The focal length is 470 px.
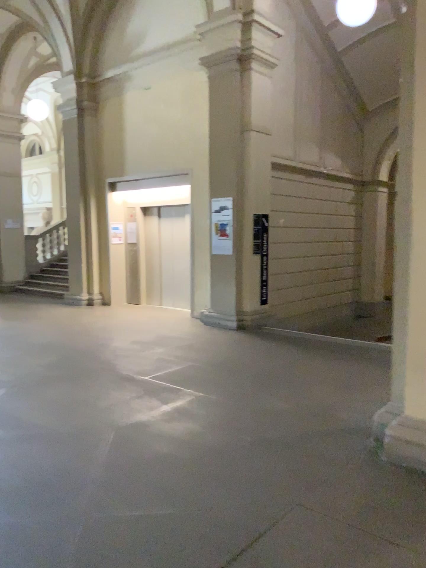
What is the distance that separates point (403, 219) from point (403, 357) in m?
0.92

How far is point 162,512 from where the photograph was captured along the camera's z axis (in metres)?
2.50

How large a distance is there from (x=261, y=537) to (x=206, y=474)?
65 cm

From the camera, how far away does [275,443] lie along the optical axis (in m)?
3.30

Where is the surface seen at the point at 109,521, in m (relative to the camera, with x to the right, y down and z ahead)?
(-0.54, 1.22, 2.42)

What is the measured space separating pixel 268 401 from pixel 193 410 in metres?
0.68

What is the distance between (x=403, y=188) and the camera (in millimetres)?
3107

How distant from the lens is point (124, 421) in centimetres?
371

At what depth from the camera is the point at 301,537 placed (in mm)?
2287

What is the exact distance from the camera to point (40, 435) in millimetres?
3477

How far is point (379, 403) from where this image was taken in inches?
161

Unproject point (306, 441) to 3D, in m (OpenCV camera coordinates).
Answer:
(0.65, 1.12, 3.33)

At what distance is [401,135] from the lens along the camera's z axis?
3.17 metres

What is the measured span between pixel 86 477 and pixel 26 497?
35cm

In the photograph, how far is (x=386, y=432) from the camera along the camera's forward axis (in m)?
3.10

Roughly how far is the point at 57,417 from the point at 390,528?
2.60 meters

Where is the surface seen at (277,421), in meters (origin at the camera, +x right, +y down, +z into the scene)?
(0.50, 1.09, 3.69)
